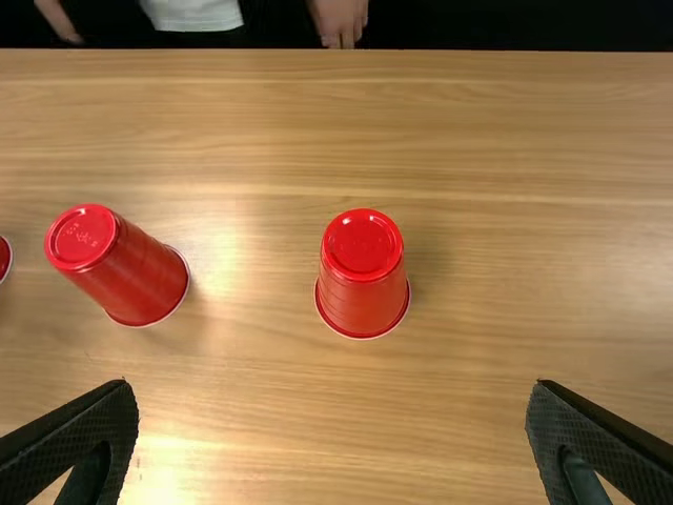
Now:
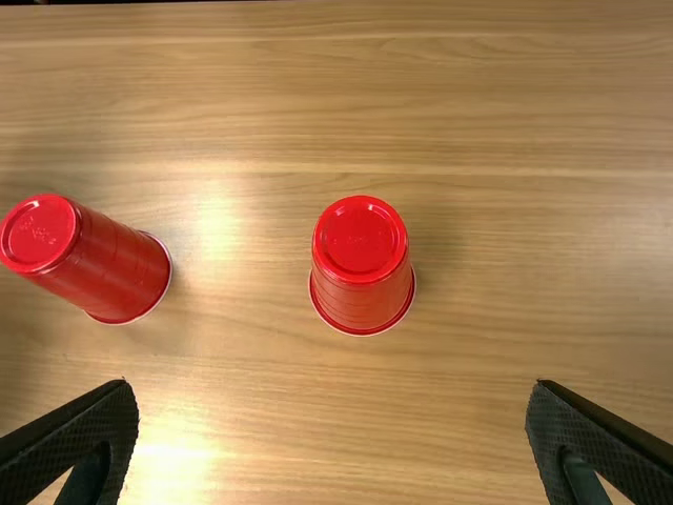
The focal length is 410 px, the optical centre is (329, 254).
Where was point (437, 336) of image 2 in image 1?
[430, 340]
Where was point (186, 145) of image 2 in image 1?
[205, 170]
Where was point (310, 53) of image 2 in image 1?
[317, 93]
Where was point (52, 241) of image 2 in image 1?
[93, 244]
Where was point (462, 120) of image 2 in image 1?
[451, 152]
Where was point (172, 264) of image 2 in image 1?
[190, 274]
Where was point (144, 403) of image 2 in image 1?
[159, 399]
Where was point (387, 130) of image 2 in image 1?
[385, 160]
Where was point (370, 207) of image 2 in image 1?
[371, 218]
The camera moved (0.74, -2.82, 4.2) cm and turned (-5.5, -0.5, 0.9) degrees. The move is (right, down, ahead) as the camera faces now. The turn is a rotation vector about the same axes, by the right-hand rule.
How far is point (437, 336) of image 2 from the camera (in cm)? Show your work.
Same point in image 1: (430, 340)
Lens distortion: small
With the camera's turn undone = (430, 340) rotated by (5.5, 0.5, -0.9) degrees = (433, 298)
Parallax in y = 298 - 336 = -38 px
Pixels from centre = 298 - 254 = 44 px
Depth = (focal length · move down - pixels from centre · move ahead) / parallax = (410 · (-2.82) - 44 · 4.2) / (-38) = (-1156.2 - 184.8) / (-38) = -1341 / (-38) = 35.3 cm
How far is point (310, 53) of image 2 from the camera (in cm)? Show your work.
Same point in image 1: (317, 93)
Lens distortion: small
With the camera's turn undone = (317, 93) rotated by (5.5, 0.5, -0.9) degrees = (317, 46)
Parallax in x = 317 - 310 = 7 px, too small to triangulate
Estimated depth ≈ 46.5 cm
